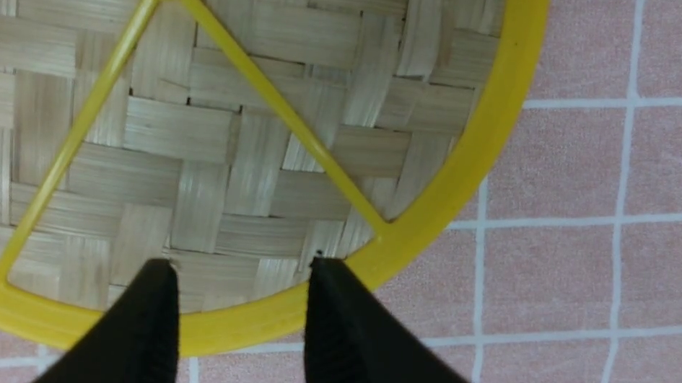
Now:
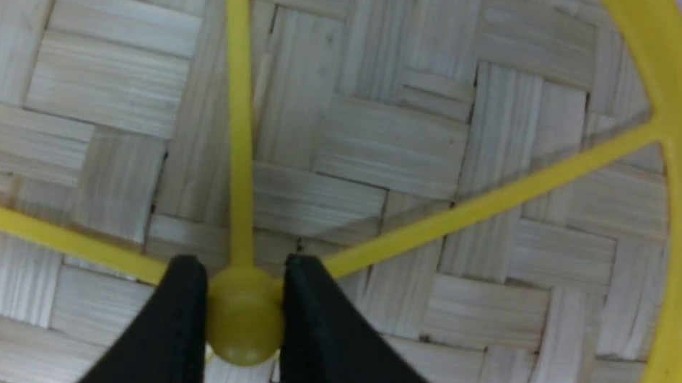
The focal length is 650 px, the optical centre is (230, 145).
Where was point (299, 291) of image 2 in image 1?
on the gripper
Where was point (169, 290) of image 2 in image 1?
on the gripper
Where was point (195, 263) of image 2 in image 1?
on the gripper
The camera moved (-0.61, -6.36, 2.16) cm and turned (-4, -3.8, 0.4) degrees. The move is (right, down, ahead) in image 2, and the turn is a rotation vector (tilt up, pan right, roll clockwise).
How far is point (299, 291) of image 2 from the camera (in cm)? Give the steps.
Same point in image 1: it moves with the camera, so can't triangulate
Estimated depth ≈ 10.1 cm
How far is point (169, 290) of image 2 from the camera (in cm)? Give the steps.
Same point in image 1: it moves with the camera, so can't triangulate
Estimated depth ≈ 10.0 cm
